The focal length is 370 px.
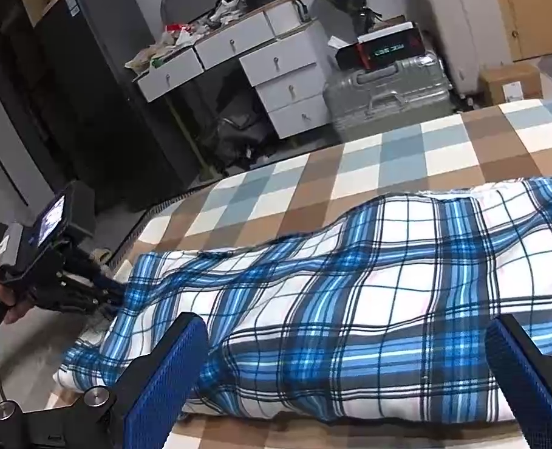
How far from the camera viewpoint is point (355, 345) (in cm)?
19.1

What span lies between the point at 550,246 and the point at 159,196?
2.17 meters

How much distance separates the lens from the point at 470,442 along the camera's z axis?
0.561 feet

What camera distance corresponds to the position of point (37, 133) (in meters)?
2.22

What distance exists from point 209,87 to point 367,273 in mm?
1890

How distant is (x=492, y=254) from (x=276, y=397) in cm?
16.4

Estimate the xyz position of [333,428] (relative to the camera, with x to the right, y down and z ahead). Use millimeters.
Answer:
(33, 138, 225)

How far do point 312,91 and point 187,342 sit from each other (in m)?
1.61

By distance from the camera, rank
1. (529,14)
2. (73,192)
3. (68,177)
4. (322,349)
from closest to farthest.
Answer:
(322,349), (73,192), (529,14), (68,177)

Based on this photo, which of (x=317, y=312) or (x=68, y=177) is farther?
(x=68, y=177)

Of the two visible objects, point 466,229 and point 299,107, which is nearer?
point 466,229

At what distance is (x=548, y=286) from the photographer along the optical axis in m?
0.16

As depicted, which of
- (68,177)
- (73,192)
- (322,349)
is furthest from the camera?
(68,177)

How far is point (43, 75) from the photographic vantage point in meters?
1.89

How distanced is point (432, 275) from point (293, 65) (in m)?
1.50

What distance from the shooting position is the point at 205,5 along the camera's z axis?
5.716ft

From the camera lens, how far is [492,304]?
174 millimetres

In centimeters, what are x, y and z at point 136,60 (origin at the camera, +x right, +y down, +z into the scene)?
(-78.0, -84.5, 176.9)

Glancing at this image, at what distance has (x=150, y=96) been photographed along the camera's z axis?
176.1 centimetres

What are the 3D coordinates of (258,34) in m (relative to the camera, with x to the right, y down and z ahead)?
(-0.102, -0.811, 1.479)

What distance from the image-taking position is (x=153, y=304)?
324mm

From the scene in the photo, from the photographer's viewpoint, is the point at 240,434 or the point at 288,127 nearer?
the point at 240,434

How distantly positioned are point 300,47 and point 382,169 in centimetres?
122.1
